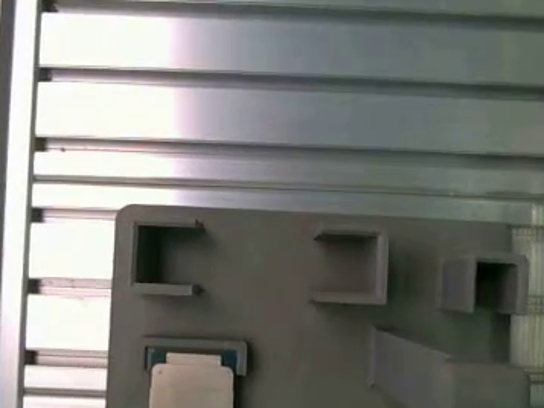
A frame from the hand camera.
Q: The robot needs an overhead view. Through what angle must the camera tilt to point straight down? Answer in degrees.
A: 7 degrees
